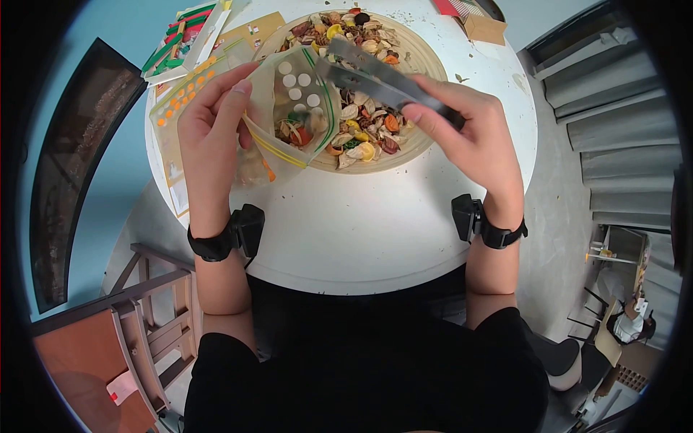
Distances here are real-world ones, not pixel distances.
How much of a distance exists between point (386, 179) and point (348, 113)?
10.8cm

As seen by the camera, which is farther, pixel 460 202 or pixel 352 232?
pixel 352 232

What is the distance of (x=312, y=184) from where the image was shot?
30.4 cm

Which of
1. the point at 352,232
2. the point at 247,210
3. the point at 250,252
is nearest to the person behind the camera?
the point at 247,210

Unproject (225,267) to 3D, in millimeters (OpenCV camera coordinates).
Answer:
(-164, 64, 252)

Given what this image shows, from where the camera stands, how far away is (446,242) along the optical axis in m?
0.332

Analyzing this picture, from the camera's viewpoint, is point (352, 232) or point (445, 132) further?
point (352, 232)

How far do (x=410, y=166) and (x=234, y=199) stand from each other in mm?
263

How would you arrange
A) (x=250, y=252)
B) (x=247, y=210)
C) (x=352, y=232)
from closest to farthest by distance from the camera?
(x=247, y=210), (x=250, y=252), (x=352, y=232)

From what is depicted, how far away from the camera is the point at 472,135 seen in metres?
0.160

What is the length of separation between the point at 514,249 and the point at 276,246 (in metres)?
0.332

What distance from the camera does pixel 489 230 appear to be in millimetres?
230

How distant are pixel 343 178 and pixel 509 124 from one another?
368 mm

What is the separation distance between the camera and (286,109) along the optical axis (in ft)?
0.816

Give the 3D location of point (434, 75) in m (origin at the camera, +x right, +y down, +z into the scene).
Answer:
(0.131, -0.225, 0.276)

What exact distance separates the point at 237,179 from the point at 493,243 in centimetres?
32.7

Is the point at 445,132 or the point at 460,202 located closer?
the point at 445,132

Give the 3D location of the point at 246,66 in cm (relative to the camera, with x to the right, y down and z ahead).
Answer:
(-9.6, -14.0, 14.9)

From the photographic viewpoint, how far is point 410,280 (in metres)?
0.332

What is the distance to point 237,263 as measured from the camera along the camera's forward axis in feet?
0.875

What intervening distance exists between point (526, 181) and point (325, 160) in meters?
0.407

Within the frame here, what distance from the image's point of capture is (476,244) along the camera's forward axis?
0.281 meters

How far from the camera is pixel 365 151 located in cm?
26.4
